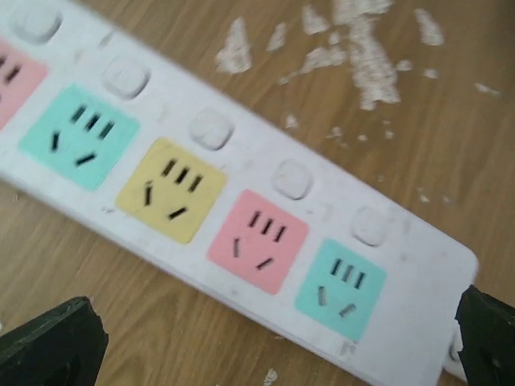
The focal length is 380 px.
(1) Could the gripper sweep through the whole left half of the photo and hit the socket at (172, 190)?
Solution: Yes.
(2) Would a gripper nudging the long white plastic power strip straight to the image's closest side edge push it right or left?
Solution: Left.
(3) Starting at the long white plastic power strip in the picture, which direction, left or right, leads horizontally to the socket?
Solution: Right.
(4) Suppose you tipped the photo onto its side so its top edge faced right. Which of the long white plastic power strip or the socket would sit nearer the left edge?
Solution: The socket.
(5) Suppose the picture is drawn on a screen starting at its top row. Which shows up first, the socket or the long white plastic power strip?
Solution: The long white plastic power strip.
